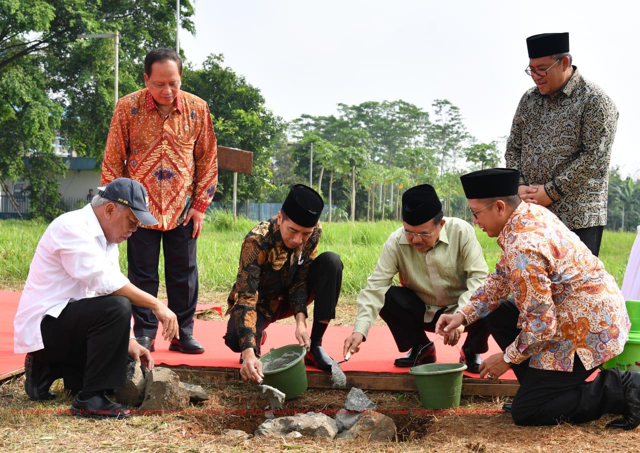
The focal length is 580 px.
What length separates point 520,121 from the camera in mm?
3441

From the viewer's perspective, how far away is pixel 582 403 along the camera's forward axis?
250 cm

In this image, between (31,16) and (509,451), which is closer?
(509,451)

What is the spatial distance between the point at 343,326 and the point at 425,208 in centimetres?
205

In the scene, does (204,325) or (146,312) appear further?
(204,325)

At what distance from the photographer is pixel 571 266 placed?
2.40 metres

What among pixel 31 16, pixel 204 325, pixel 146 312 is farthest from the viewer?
pixel 31 16

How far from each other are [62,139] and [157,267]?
1899 centimetres

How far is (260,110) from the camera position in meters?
26.2

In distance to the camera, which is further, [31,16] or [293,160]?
[293,160]

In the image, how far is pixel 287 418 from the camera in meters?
2.57

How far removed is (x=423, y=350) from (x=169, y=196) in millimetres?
1756

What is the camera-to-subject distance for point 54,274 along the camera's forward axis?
2.61 meters

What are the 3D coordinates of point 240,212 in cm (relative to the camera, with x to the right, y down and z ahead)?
(-358, -62, 2631)

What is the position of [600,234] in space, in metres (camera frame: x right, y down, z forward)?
(1.54, 0.04, 3.20)

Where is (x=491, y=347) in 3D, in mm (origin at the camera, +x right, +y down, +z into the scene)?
(1103, 776, 3738)

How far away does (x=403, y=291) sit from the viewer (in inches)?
128

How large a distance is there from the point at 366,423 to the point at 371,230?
27.7 ft

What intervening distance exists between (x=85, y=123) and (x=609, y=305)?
1956 centimetres

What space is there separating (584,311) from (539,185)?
1.01m

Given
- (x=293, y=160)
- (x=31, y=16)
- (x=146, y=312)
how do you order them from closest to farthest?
(x=146, y=312)
(x=31, y=16)
(x=293, y=160)

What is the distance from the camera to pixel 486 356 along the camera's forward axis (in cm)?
354

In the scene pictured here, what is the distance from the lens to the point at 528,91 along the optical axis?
3436mm
